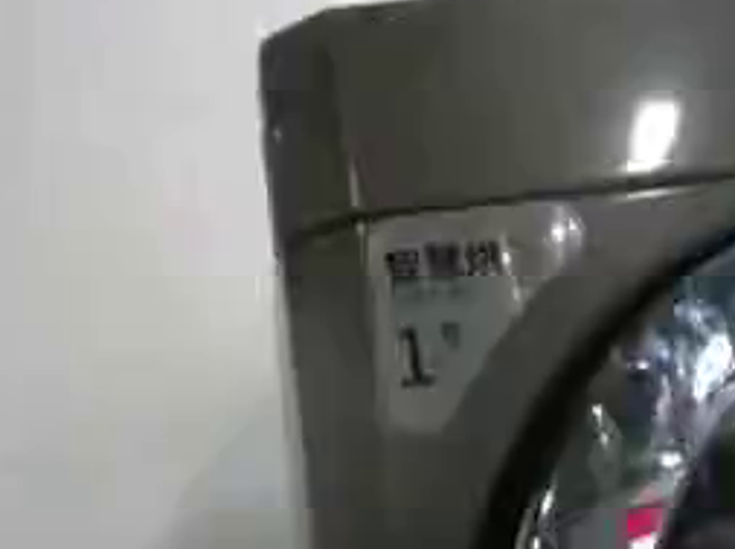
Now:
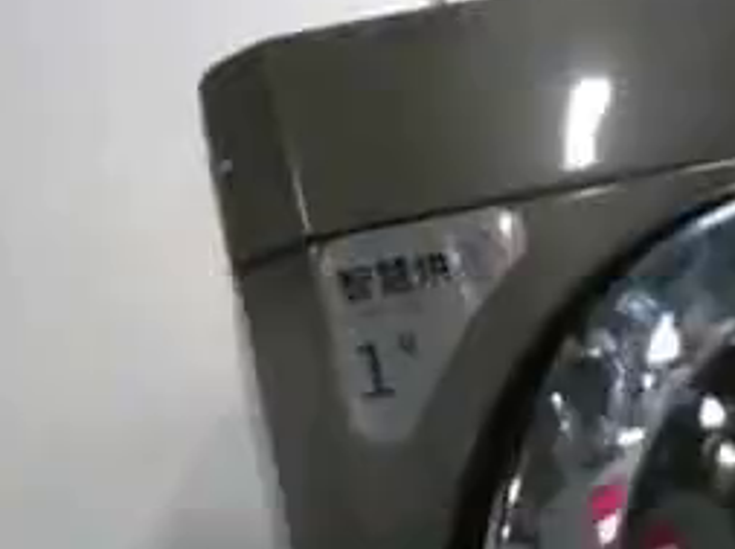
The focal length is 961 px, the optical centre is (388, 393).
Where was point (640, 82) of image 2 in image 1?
[709, 83]
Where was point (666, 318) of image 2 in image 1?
[723, 330]
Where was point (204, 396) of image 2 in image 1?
[235, 385]
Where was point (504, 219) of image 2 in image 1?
[558, 214]
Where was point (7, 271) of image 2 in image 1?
[49, 243]
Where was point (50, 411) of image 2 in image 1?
[79, 386]
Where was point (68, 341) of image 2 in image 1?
[103, 318]
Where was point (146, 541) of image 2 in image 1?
[163, 527]
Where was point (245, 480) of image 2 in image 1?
[268, 474]
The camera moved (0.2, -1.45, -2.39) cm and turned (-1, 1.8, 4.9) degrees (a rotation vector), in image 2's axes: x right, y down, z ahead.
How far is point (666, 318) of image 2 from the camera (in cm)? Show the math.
Match in image 1: (723, 330)
Lens distortion: small
Without the rotation = (723, 330) rotated by (1, -1.8, -4.9) degrees = (683, 287)
Shift in y = 287 - 318 = -31 px
Pixels from centre = 287 - 393 = -106 px
Depth = (focal length · move down - pixels from centre · move ahead) / shift = (961 · (-1.45) - (-106) · (-2.39)) / (-31) = (-1393.45 - 253.34) / (-31) = -1646.79 / (-31) = 53.1 cm
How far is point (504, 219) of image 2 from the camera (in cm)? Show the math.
Match in image 1: (558, 214)
Lens distortion: small
Without the rotation = (558, 214) rotated by (1, -1.8, -4.9) degrees = (511, 185)
Shift in y = 185 - 219 = -34 px
Pixels from centre = 185 - 393 = -208 px
Depth = (focal length · move down - pixels from centre · move ahead) / shift = (961 · (-1.45) - (-208) · (-2.39)) / (-34) = (-1393.45 - 497.12) / (-34) = -1890.57 / (-34) = 55.6 cm
